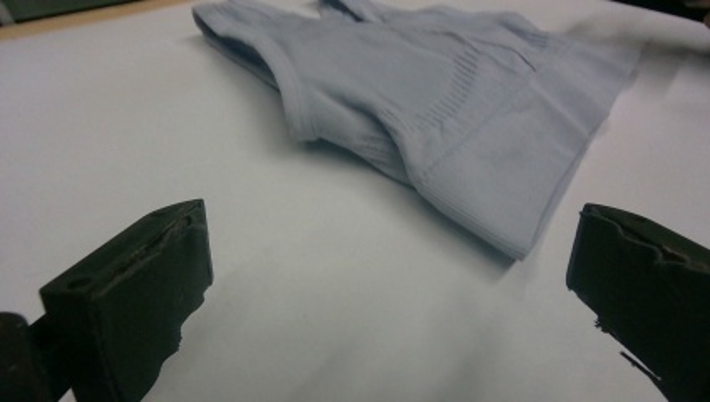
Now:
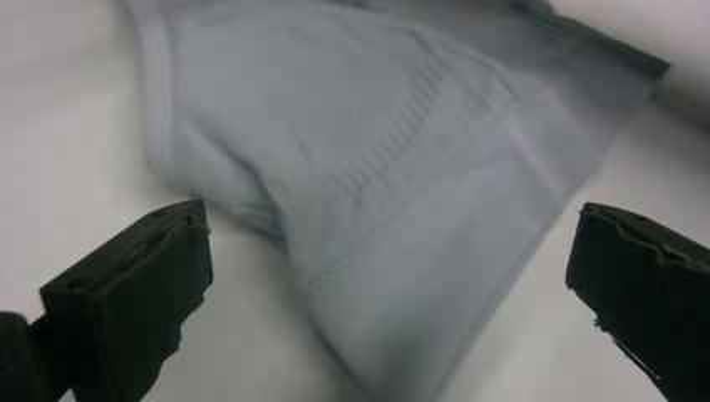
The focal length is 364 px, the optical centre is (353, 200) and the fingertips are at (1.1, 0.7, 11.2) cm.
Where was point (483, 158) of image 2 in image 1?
[521, 104]
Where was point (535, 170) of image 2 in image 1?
[561, 113]
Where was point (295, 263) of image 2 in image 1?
[410, 163]
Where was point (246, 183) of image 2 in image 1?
[362, 121]
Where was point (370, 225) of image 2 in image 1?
[456, 140]
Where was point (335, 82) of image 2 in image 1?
[402, 67]
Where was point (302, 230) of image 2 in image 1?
[411, 142]
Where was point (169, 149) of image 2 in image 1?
[304, 104]
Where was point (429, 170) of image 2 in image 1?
[485, 112]
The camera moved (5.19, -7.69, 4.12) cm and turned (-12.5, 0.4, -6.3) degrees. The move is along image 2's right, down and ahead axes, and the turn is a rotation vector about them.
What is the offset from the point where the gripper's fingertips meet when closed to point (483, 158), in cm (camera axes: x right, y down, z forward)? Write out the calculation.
In image 1: (521, 104)
Lens distortion: small
Without the rotation = (521, 104) rotated by (12.5, -0.4, 6.3) degrees = (546, 34)
Disparity in y = 34 - 158 = -124 px
Pixels from centre = 34 - 200 = -166 px
Depth = (focal length * move down - pixels from centre * move ahead) / disparity = (364 * (-7.69) - (-166) * 4.12) / (-124) = (-2799.16 - (-683.92)) / (-124) = -2115.24 / (-124) = 17.1 cm
Right of the camera = (x - centre x) * depth / focal length = (483 - 353) * 17.1 / 364 = 6.1 cm
Down from the camera = (y - centre y) * depth / focal length = (158 - 200) * 17.1 / 364 = -2.0 cm
From the fingertips = (right, down, depth) - fingertips = (6.1, -2.0, 17.1) - (1.1, 0.7, 11.2) = (5.0, -2.7, 5.9) cm
If I closed now, would that point be between the fingertips? no
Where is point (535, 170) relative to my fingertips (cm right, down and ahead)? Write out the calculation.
In image 1: (561, 113)
Lens distortion: small
Without the rotation = (561, 113) rotated by (12.5, -0.4, 6.3) degrees = (586, 50)
Disparity in y = 50 - 170 = -120 px
Pixels from centre = 50 - 200 = -150 px
Depth = (focal length * move down - pixels from centre * move ahead) / disparity = (364 * (-7.69) - (-150) * 4.12) / (-120) = (-2799.16 - (-618)) / (-120) = -2181.16 / (-120) = 18.2 cm
Right of the camera = (x - centre x) * depth / focal length = (535 - 353) * 18.2 / 364 = 9.1 cm
Down from the camera = (y - centre y) * depth / focal length = (170 - 200) * 18.2 / 364 = -1.5 cm
From the fingertips = (right, down, depth) - fingertips = (9.1, -1.5, 18.2) - (1.1, 0.7, 11.2) = (8.0, -2.2, 7.0) cm
If I closed now, would that point be between the fingertips? no
